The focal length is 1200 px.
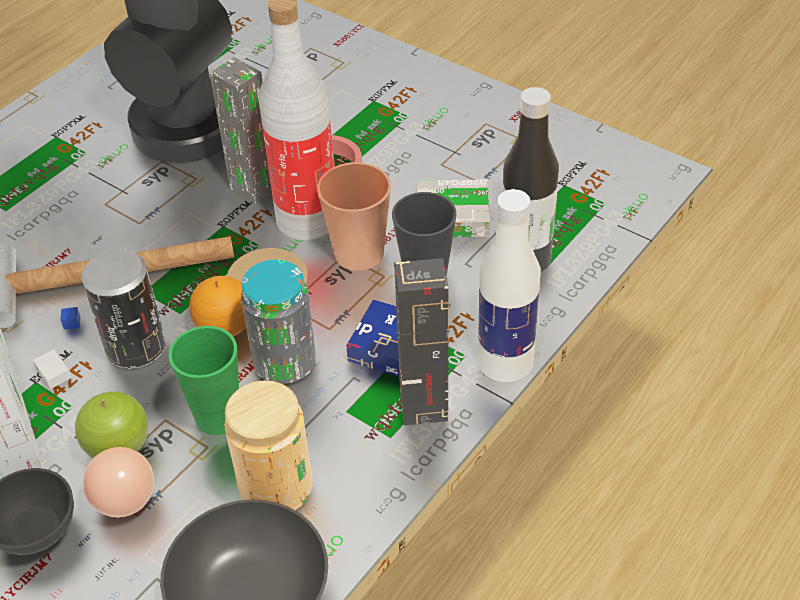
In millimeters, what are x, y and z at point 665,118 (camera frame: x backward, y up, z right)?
(-2869, 434, 634)

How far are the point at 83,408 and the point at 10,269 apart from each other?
0.272m

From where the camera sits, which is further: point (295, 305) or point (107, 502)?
point (295, 305)

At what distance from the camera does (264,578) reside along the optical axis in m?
1.112

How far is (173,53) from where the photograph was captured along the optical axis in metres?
1.411

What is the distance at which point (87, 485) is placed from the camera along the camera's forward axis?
113.3 centimetres

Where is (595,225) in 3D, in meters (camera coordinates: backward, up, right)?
(-1.427, 0.089, 0.232)

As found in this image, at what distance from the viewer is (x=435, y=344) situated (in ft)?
3.756

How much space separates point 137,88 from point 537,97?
0.525 metres

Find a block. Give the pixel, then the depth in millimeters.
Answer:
[70, 318], 1327 millimeters

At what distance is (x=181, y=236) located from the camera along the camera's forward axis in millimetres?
1436

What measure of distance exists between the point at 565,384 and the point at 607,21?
1.239 meters

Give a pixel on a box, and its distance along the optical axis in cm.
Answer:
(422, 340), 113.9 cm

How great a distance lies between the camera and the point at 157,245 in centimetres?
142.7

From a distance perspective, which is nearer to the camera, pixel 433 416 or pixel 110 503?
pixel 110 503

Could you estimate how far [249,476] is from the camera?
3.652 ft

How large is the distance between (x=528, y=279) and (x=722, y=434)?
1.196 m

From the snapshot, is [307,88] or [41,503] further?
[307,88]

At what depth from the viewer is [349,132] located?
1.561 m
